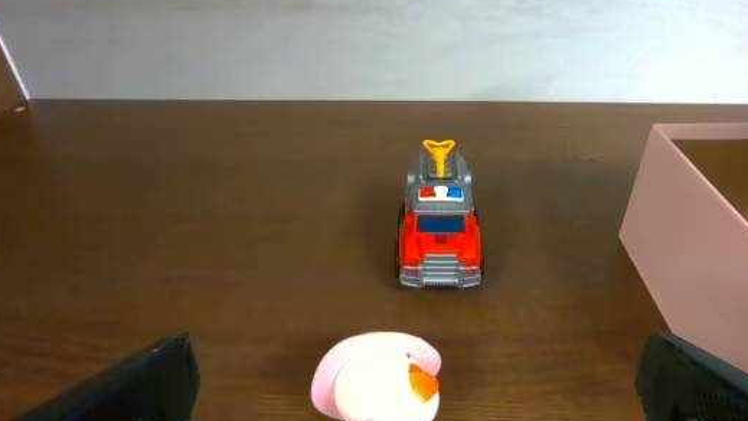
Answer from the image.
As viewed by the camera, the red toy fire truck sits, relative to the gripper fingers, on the right.
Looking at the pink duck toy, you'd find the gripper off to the right in this shot.
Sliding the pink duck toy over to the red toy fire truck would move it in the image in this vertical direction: up.
